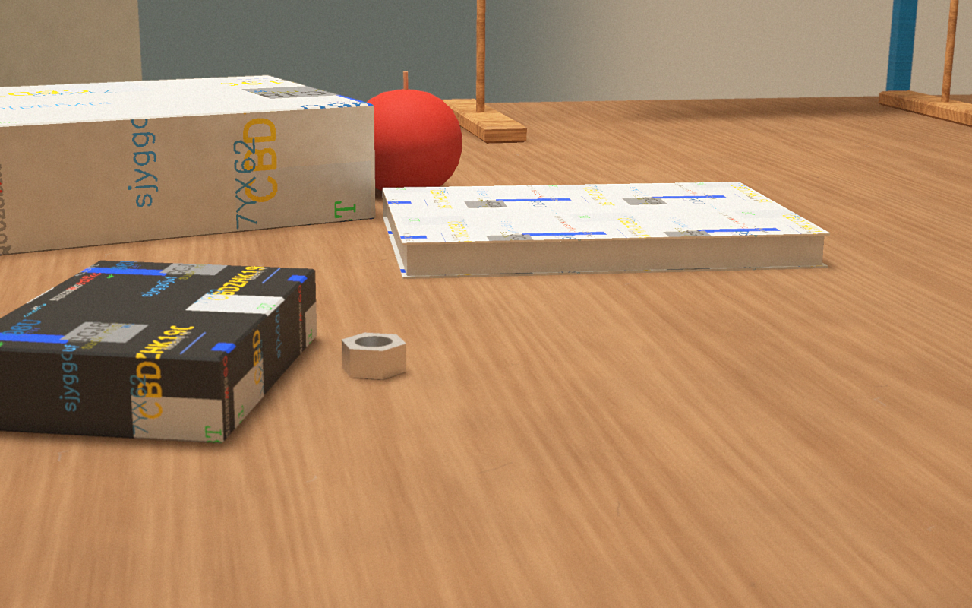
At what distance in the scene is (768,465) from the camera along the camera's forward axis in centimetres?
38.5

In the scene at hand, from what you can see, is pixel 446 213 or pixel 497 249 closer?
pixel 497 249

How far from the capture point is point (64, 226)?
0.631 m

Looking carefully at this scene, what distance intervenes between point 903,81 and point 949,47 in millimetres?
2733

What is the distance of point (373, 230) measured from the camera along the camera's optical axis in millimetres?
679

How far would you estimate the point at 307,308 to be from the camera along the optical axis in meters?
0.486

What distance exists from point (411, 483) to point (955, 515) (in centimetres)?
14.1

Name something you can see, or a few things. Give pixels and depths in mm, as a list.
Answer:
- box (153, 349): 397 mm
- book (594, 230): 608 mm

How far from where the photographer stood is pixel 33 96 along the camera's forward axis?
70.7 cm

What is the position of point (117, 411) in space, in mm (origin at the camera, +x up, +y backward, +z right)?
(-31, -398, -106)

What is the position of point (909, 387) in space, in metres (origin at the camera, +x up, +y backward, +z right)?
(-0.027, -0.451, 0.138)

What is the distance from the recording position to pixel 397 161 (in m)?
0.738

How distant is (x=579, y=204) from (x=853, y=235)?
0.136m

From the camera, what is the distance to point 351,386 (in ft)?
1.470

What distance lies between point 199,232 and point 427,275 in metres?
0.137

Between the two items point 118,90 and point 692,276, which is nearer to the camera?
point 692,276

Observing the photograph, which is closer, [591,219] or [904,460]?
[904,460]

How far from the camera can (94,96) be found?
713 millimetres
